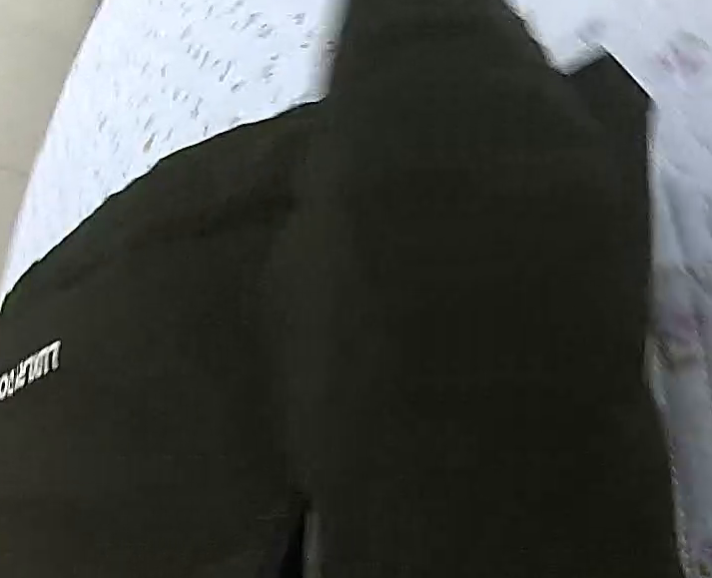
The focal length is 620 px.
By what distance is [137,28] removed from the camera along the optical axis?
618 mm

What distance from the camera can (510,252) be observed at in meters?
0.092

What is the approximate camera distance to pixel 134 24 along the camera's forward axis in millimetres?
651

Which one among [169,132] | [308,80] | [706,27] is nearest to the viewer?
[706,27]

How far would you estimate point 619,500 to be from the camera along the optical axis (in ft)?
0.245

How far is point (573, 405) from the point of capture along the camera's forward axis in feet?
0.268

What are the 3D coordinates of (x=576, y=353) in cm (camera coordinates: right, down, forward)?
(3.2, 0.9, 8.5)

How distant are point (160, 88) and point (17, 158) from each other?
1.382 meters

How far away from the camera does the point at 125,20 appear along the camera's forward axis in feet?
2.354

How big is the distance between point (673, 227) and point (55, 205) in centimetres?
62.2

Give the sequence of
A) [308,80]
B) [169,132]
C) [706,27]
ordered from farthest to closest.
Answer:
1. [169,132]
2. [308,80]
3. [706,27]

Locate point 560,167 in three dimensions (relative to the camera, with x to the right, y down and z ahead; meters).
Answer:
(0.033, -0.021, 0.096)

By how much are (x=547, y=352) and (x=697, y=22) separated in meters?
0.114

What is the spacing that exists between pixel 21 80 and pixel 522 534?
6.316ft

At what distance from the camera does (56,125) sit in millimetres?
800

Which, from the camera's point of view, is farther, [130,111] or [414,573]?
[130,111]

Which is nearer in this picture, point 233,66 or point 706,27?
point 706,27

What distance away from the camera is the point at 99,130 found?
1.812ft

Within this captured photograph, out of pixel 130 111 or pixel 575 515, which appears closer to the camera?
pixel 575 515

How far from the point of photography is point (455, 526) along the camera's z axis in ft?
0.249

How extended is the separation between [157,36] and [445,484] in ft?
1.826

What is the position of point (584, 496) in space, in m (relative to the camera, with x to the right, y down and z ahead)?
(0.031, 0.028, 0.075)

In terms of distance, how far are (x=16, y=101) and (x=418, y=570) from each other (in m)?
1.882
